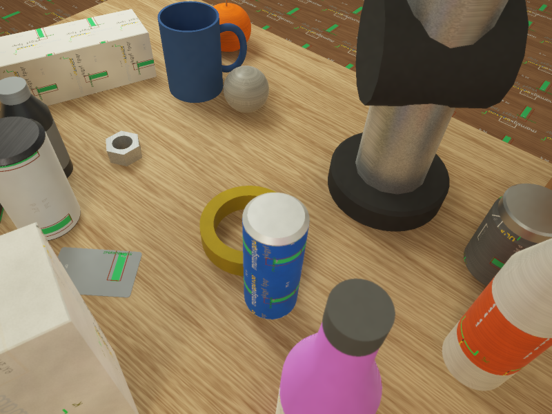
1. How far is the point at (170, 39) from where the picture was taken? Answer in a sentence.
In this image, the depth of the point at (170, 39) is roughly 0.577 meters.
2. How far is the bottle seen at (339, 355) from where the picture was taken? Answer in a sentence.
In this image, the depth of the bottle seen at (339, 355) is roughly 0.207 meters.
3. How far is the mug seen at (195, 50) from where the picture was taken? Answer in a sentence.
In this image, the depth of the mug seen at (195, 50) is roughly 0.584 meters.
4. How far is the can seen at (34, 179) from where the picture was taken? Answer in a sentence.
In this image, the depth of the can seen at (34, 179) is roughly 0.422 meters.
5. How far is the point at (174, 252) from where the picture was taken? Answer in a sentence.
In this image, the depth of the point at (174, 252) is roughly 0.486 meters.
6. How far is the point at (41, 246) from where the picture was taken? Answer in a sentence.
In this image, the depth of the point at (41, 246) is roughly 0.253 meters.
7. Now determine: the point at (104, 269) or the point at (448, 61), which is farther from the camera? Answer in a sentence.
Between the point at (448, 61) and the point at (104, 269), the one that lies farther from the camera is the point at (104, 269).
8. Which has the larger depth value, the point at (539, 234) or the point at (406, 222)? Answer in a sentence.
Depth comparison of the point at (539, 234) and the point at (406, 222): the farther is the point at (406, 222).
